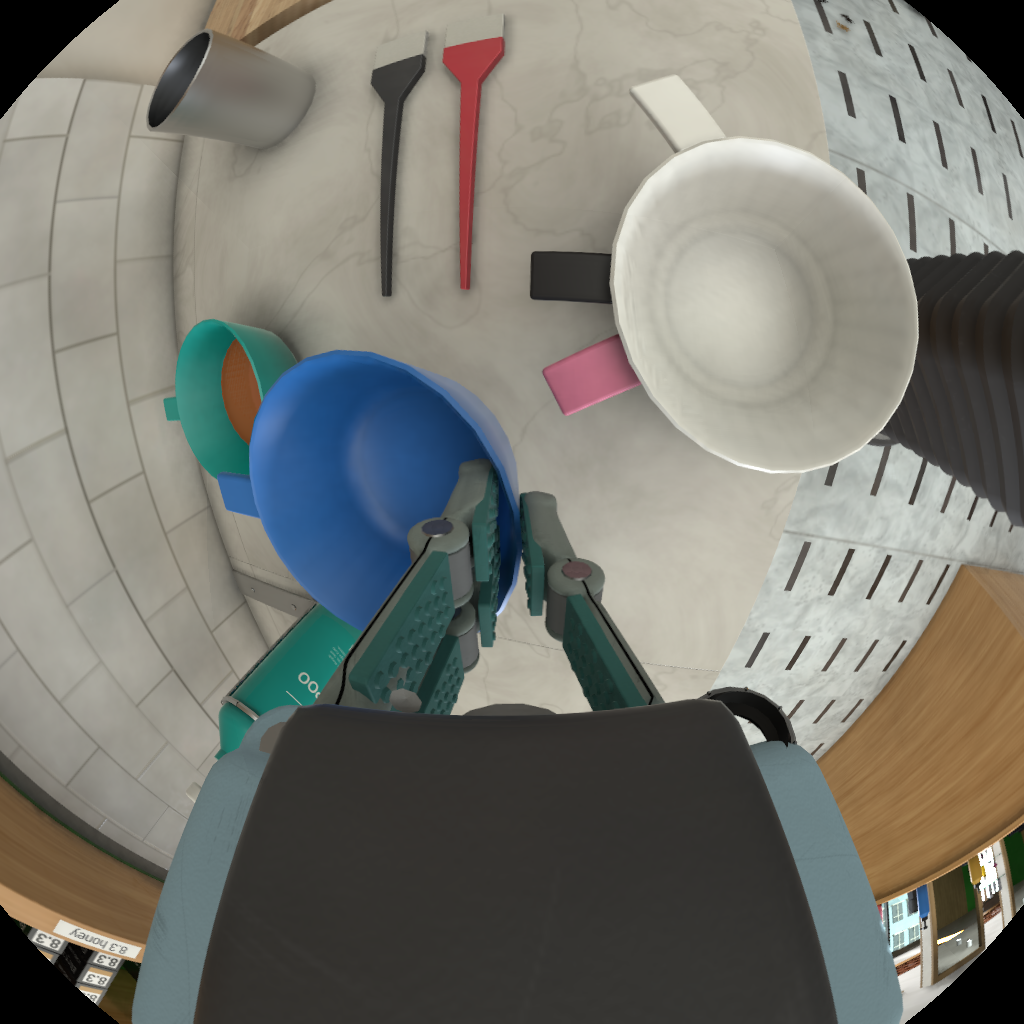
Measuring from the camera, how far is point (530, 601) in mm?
107

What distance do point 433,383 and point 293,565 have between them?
125 millimetres

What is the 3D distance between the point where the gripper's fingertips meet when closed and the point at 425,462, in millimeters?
82

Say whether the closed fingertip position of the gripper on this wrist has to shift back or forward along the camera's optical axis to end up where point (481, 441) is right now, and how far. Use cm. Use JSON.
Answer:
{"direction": "back", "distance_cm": 1.8}

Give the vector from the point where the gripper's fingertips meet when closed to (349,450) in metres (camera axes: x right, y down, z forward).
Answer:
(-0.087, -0.042, 0.064)

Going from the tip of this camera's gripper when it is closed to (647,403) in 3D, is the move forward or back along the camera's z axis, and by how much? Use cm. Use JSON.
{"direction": "forward", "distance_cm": 7.6}

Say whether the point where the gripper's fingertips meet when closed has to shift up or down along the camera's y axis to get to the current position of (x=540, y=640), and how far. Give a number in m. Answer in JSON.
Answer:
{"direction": "down", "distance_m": 0.100}

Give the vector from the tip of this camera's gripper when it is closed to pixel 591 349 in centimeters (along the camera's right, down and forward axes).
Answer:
(3.2, -7.1, 0.7)

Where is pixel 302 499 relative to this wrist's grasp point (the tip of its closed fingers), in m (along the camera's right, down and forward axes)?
(-0.107, -0.015, 0.048)

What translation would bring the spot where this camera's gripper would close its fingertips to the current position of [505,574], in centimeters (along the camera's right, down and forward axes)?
(-0.2, 1.5, 1.4)

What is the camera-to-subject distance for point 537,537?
113mm

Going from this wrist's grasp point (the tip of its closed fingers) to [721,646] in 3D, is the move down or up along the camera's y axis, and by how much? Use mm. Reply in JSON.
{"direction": "down", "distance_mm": 100}

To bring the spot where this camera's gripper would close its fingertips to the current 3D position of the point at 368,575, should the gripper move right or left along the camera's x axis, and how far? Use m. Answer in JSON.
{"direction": "left", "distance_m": 0.076}

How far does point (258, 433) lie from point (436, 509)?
99 millimetres

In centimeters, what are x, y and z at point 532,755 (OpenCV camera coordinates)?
(0.1, 1.4, 1.9)

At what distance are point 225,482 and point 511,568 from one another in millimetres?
154

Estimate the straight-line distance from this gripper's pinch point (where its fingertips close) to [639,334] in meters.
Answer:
0.092

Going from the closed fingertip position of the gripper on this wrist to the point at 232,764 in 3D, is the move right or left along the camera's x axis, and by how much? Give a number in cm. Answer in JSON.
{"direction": "left", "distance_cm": 3.4}

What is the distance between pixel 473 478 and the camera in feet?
0.391

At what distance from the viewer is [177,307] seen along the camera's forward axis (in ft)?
0.868
